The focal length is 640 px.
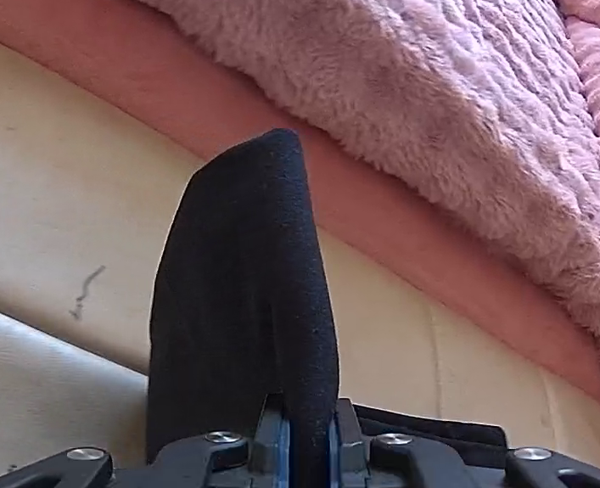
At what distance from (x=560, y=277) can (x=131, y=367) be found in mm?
501

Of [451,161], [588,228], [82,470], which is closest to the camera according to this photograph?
[82,470]

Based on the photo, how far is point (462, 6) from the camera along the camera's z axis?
0.72 meters

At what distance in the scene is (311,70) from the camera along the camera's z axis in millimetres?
440

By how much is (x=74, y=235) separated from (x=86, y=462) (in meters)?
0.25

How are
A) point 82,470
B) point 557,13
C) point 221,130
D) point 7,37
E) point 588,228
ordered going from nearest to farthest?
point 82,470, point 7,37, point 221,130, point 588,228, point 557,13

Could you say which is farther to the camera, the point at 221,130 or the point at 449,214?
the point at 449,214

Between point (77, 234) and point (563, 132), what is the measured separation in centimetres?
69.2

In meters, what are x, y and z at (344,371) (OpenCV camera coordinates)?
(0.029, 0.084, 0.411)

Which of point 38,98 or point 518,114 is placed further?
point 518,114

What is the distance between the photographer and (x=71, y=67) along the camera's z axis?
0.36 metres

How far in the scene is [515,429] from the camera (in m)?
0.53

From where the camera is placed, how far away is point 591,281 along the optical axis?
2.133 ft

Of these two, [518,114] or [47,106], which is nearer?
[47,106]

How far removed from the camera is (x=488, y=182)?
0.54 m

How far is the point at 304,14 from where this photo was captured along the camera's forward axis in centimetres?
41.5

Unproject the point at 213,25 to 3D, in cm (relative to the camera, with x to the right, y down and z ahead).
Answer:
(-5.8, -14.7, 40.4)

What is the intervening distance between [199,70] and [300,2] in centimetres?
8.4

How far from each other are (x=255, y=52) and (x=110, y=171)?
0.14 meters

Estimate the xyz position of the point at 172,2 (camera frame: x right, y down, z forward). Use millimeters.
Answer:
(-85, -161, 393)

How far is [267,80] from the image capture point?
43.6 cm

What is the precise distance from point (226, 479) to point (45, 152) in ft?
0.91

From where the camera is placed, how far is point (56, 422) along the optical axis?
26.6 cm
